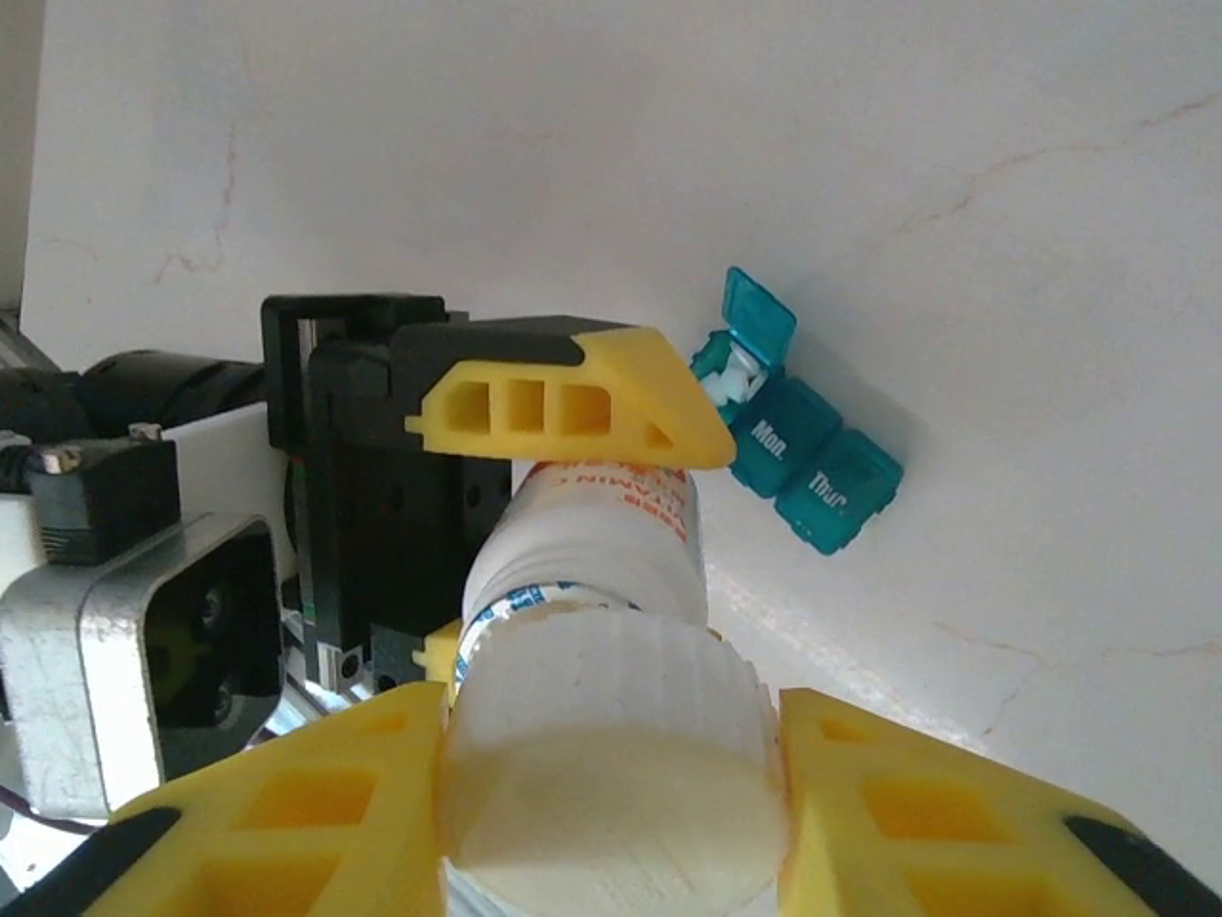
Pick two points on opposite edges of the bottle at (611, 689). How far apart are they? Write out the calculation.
Real span ≈ 3.3 cm
Opposite edges: (459, 689), (764, 689)
Span in the image = 764 - 459 = 305 px
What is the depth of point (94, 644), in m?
0.11
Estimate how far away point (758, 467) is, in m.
0.27
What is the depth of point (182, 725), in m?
0.12
